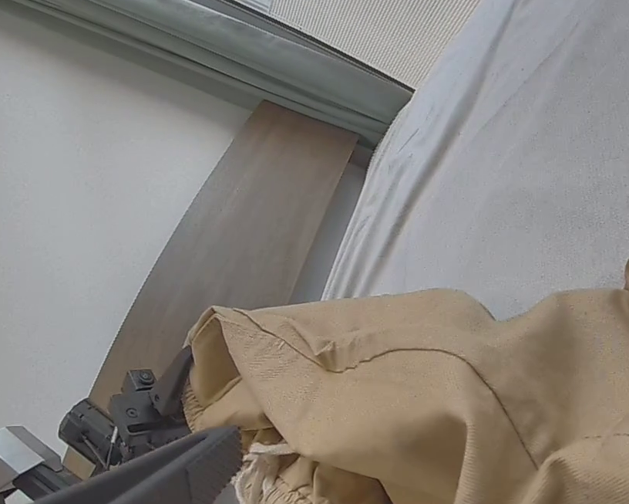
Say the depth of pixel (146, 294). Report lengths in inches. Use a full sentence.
In this image, the depth of pixel (146, 294) is roughly 43.8 in.
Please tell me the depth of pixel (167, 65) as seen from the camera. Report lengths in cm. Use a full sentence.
Pixel (167, 65) has a depth from the camera of 146.1 cm.
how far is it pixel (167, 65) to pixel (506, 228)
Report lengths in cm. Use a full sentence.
The distance separating pixel (167, 65) and pixel (506, 228) is roughly 154.0 cm.
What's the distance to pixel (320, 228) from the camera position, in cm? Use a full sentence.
In this image, the depth of pixel (320, 228) is roughly 134.3 cm.
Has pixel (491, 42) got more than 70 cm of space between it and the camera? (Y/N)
N
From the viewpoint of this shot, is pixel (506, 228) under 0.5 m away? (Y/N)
Y
